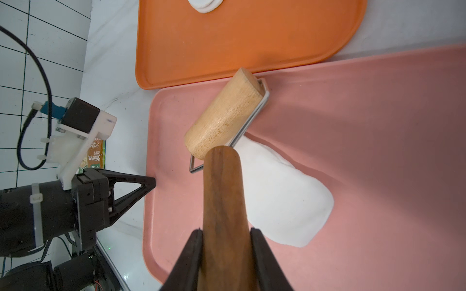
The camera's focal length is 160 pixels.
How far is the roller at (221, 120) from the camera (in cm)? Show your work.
Physical size ≈ 4.4 cm
Opposite edges: (206, 108), (240, 136)
Size in pixels = √((240 − 206)² + (136 − 108)²) = 44 px
Depth = focal length × physical size ÷ size in pixels = 160 × 4.4 ÷ 44 = 16.0 cm
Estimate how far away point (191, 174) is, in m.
0.226
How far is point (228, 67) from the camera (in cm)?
20.0
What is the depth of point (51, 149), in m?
0.179
